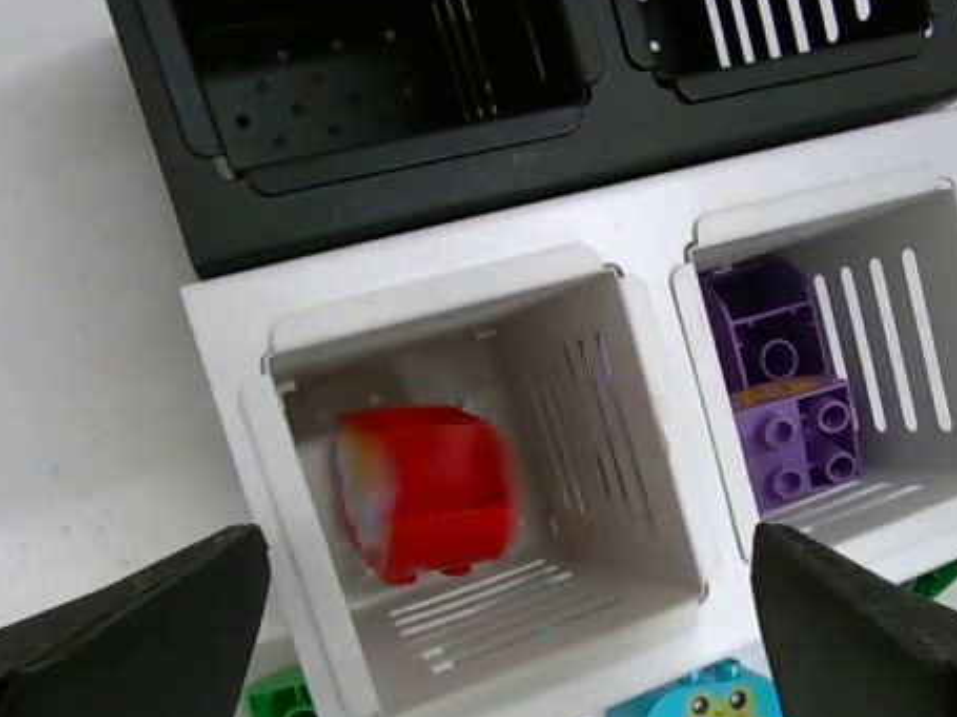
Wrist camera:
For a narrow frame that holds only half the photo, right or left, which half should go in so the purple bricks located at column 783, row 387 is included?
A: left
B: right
B
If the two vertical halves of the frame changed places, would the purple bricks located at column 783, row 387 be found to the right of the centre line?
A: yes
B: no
B
